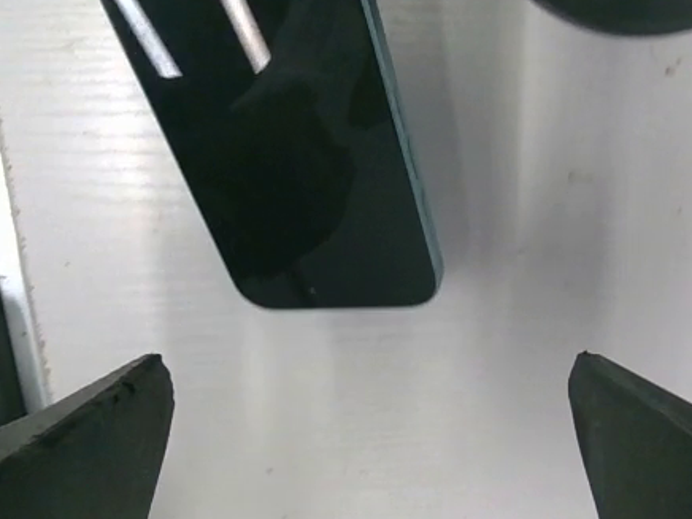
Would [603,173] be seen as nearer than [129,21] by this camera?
No

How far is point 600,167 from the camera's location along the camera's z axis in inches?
8.69

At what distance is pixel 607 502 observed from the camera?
123mm

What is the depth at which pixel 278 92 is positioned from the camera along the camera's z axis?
17.8 centimetres

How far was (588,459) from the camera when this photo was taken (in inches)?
5.30

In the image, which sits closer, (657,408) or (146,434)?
(657,408)

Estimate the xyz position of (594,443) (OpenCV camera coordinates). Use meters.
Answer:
(0.048, 0.036, 0.129)

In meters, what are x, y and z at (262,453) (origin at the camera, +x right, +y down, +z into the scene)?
(-0.031, 0.073, 0.256)

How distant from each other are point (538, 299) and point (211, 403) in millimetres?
123

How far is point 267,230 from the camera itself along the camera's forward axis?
0.20 meters

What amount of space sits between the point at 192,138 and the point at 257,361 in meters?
0.09

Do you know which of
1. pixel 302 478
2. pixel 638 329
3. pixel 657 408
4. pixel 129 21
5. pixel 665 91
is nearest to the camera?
pixel 657 408

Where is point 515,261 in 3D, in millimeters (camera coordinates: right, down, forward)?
(58, 1, 231)

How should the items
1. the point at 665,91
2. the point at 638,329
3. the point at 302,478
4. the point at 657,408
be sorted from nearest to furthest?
the point at 657,408 < the point at 665,91 < the point at 638,329 < the point at 302,478

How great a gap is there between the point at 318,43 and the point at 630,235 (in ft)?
0.41

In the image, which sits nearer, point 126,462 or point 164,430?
point 126,462

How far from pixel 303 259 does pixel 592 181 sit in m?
0.10

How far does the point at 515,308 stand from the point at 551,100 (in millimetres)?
70

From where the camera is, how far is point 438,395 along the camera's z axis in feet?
0.81

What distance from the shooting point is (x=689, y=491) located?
90 mm

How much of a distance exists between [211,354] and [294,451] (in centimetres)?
4.8

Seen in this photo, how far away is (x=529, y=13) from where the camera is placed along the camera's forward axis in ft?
0.69

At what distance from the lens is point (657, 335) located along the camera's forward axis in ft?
0.77
